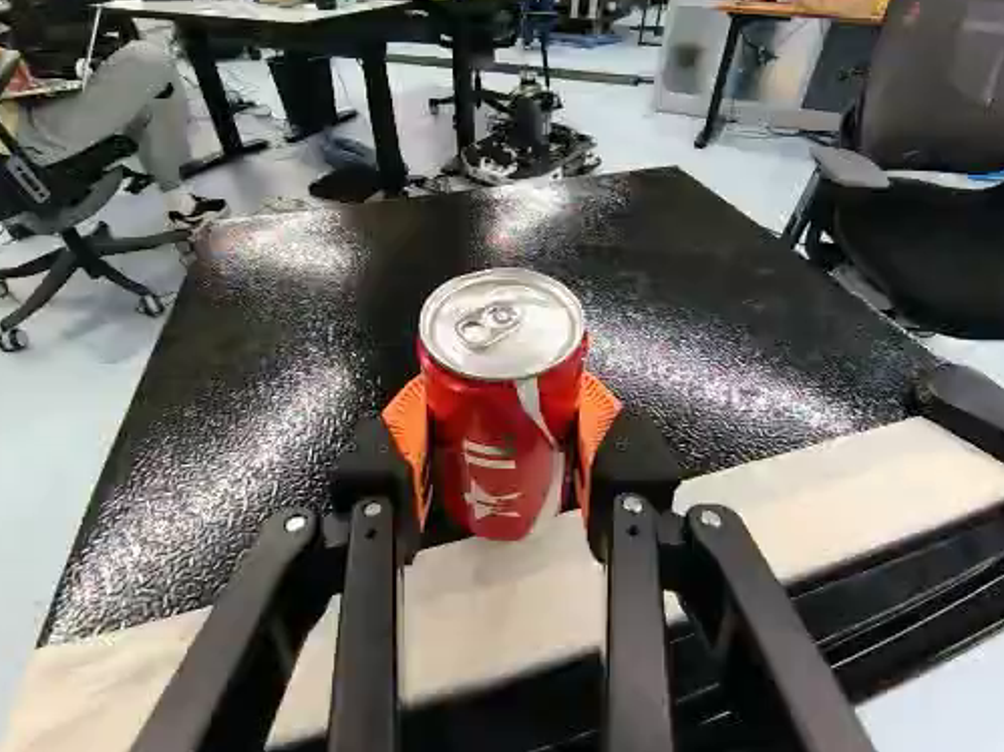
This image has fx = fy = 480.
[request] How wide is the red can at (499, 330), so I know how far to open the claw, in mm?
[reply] ~48 millimeters
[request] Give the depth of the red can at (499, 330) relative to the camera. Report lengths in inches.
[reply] ~6.1 inches
